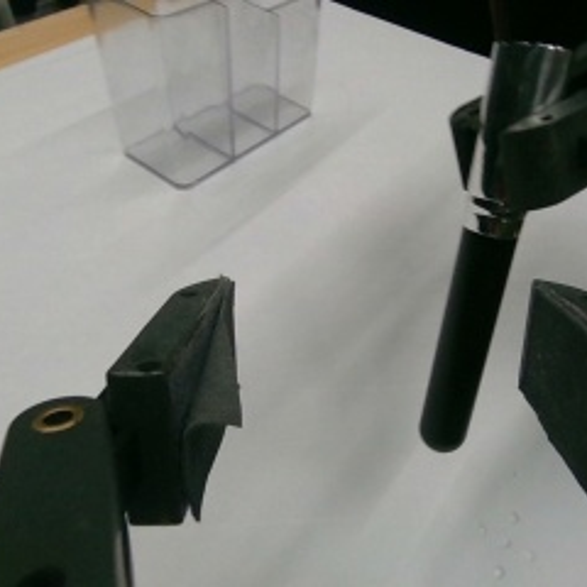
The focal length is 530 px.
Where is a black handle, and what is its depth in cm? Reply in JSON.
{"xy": [485, 253], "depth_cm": 15.1}
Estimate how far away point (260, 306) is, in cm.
26.8
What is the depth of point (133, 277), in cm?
27.3
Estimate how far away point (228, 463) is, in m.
0.214
